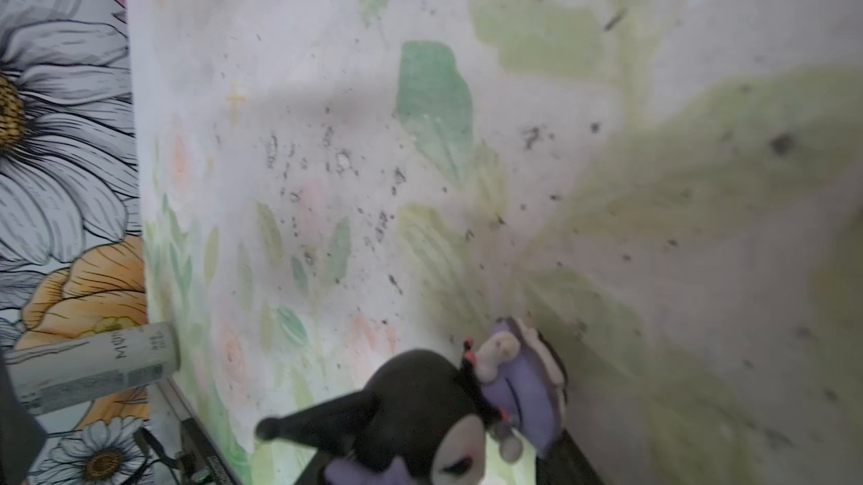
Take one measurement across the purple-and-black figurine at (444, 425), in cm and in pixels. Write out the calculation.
Actual size ≈ 6.6 cm
Opposite edges: (258, 425), (564, 425)
Apparent size = 564 − 258 = 306 px
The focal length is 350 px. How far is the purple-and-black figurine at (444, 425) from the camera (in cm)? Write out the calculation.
Depth = focal length × actual size / apparent size = 350 × 6.6 / 306 = 7.5 cm
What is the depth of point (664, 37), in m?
0.077
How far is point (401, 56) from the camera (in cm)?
12.8
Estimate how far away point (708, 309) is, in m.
0.076
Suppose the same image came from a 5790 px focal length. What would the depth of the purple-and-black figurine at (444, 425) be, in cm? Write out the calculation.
Depth = focal length × actual size / apparent size = 5790 × 6.6 / 306 = 124.9 cm
